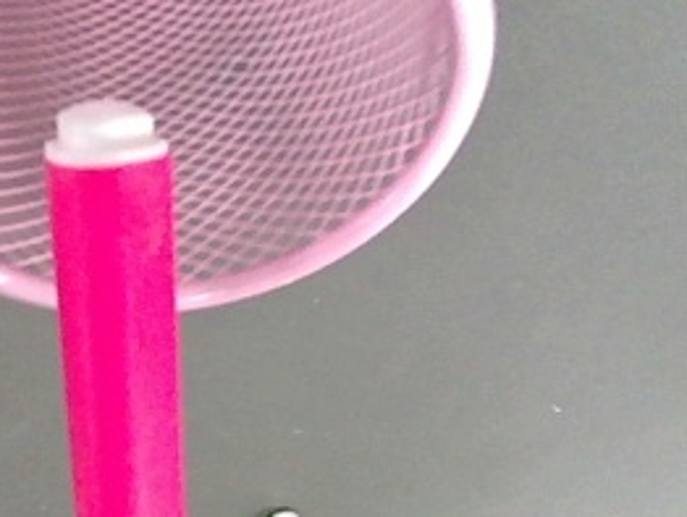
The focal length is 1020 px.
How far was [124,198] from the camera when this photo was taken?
0.386ft

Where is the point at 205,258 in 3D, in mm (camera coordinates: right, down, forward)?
(-24, 0, 176)

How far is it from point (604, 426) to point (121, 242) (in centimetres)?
41.5

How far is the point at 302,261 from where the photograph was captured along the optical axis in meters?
0.175

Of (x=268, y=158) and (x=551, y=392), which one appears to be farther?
(x=551, y=392)

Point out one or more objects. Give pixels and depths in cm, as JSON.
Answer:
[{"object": "cup", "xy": [394, 95], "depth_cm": 16.9}, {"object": "shaft", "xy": [119, 439], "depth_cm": 12.7}]

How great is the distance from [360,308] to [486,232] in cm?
5.2

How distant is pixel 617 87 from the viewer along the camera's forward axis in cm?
30.7

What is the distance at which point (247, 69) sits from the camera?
0.197 metres

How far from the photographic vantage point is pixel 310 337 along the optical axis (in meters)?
0.374

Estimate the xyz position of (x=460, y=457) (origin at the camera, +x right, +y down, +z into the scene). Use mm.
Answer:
(55, 96, 489)

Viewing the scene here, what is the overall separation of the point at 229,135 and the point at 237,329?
17.5cm

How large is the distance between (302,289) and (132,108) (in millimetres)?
229

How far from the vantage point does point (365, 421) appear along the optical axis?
436mm

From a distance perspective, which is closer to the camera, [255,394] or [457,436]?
[255,394]

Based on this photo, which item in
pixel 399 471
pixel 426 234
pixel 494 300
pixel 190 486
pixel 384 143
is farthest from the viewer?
pixel 399 471

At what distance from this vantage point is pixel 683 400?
1.614 ft

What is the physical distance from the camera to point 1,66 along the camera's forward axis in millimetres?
181
